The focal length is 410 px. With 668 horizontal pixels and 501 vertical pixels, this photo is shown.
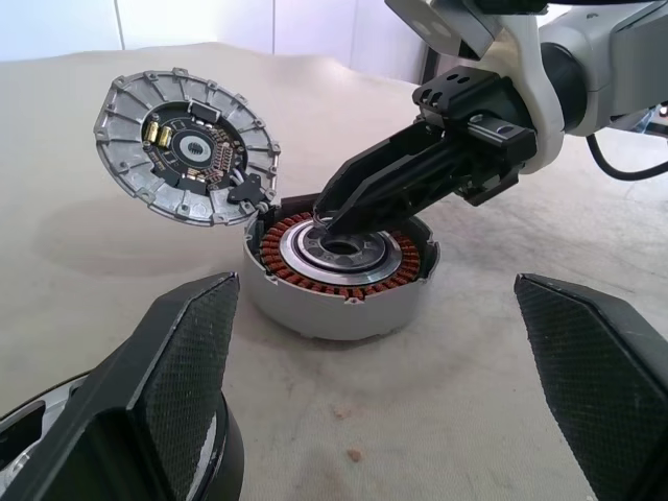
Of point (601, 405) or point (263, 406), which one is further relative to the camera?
point (263, 406)

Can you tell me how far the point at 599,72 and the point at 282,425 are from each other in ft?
0.64

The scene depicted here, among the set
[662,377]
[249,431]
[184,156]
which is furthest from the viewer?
[184,156]

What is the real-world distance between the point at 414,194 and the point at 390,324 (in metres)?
0.06

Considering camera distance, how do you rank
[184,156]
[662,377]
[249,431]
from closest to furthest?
[662,377], [249,431], [184,156]

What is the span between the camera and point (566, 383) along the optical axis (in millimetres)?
80

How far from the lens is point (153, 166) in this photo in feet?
0.53

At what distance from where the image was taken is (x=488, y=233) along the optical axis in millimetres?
270

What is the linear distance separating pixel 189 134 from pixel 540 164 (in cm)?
15.6

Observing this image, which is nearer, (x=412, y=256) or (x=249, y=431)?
(x=249, y=431)

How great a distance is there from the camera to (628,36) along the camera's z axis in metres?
0.17

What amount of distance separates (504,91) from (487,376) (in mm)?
118

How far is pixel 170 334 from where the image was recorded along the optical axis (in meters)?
0.07

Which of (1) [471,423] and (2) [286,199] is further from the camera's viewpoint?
(2) [286,199]

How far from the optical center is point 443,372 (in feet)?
0.55

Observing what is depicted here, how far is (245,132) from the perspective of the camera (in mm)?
194

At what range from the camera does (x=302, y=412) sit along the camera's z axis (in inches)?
5.74

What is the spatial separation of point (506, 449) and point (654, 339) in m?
0.09

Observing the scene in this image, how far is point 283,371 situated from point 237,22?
2.904 ft

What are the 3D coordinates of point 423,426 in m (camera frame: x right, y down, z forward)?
(0.033, 0.062, 0.146)

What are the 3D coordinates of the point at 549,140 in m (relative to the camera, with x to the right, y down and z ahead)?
(0.093, -0.049, 0.174)

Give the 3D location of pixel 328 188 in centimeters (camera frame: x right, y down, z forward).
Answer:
(-0.2, -3.2, 19.9)

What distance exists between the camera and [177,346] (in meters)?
0.07
